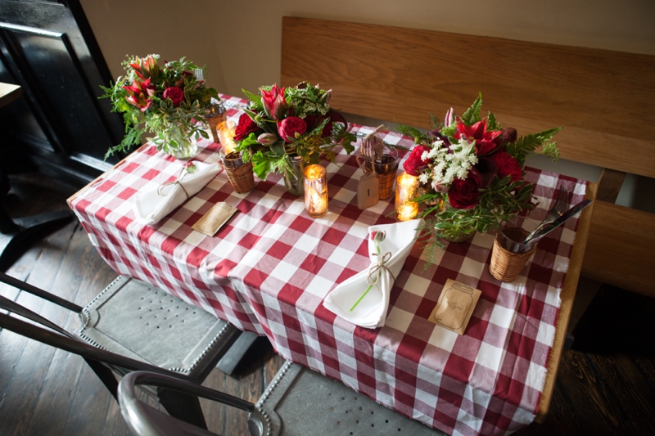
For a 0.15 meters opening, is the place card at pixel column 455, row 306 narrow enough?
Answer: yes
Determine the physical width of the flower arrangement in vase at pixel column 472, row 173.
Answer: 0.302 meters or so.
